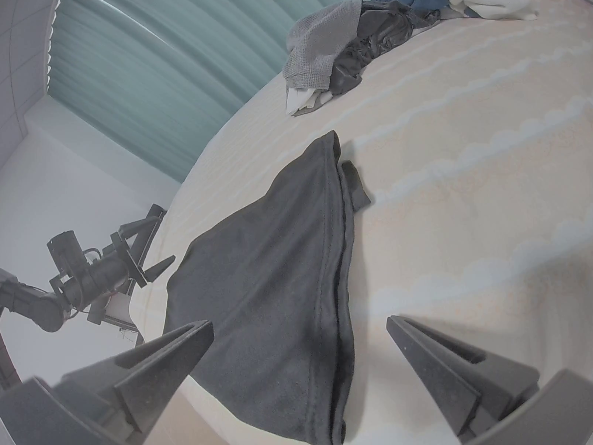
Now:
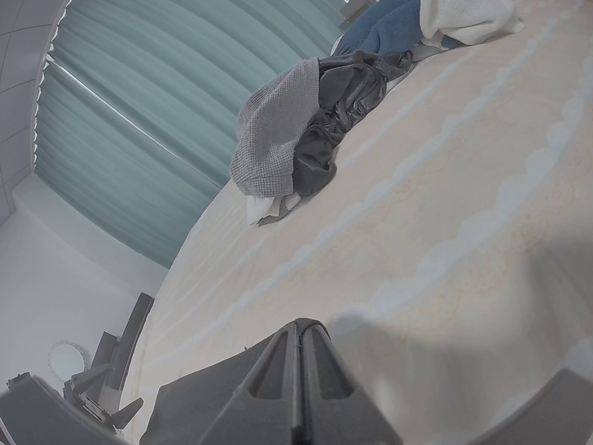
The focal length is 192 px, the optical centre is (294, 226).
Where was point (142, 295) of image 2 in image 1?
[153, 206]
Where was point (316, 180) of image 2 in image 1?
[345, 84]
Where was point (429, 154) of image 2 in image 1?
[420, 74]
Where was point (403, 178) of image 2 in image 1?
[401, 84]
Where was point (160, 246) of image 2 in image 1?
[175, 160]
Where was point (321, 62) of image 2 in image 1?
[364, 3]
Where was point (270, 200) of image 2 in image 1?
[311, 91]
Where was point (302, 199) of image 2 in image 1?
[333, 97]
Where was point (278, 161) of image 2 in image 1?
[321, 65]
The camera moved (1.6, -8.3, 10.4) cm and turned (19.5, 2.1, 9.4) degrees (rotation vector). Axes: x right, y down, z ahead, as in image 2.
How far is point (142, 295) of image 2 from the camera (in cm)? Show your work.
In image 1: (153, 206)
Lens distortion: too large to triangulate
Depth by eye ≈ 191.9 cm
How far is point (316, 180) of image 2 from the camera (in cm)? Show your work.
In image 1: (345, 84)
Lens distortion: too large to triangulate
Depth by eye ≈ 20.6 cm
